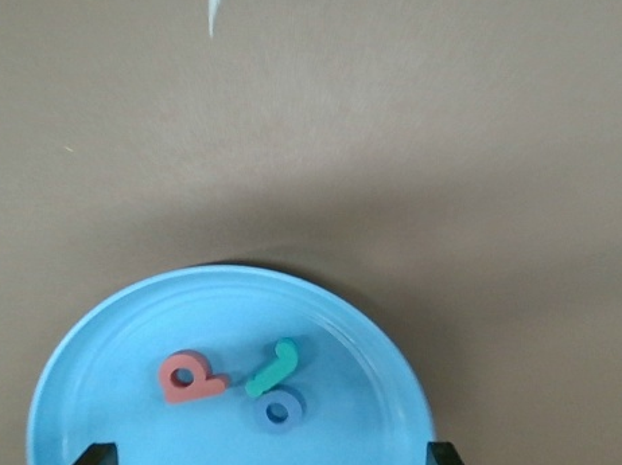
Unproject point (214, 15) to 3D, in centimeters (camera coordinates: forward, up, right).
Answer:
(23.9, 9.8, -4.4)

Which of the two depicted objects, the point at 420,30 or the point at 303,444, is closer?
the point at 420,30

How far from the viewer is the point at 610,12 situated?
238 millimetres

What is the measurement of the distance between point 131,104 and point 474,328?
0.198 meters

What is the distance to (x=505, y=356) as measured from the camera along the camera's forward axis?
0.261m

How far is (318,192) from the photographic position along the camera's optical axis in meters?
0.250

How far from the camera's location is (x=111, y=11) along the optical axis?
0.239 metres

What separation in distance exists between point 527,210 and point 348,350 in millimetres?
109

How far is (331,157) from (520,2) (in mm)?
109

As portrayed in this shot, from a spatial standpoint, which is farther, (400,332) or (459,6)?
(400,332)

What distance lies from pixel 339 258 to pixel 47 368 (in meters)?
0.147

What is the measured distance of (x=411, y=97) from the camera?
0.799 feet

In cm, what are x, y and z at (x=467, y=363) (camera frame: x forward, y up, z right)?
(26.1, -6.6, 7.9)

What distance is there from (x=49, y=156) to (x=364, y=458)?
21.4cm

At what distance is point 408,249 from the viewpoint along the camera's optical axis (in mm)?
253

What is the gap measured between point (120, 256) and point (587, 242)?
0.228m

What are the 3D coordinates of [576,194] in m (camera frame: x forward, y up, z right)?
(0.250, 0.018, 0.127)

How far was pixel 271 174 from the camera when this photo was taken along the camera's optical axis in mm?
249

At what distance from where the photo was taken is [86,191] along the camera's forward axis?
25.0cm

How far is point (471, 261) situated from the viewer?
0.834 ft
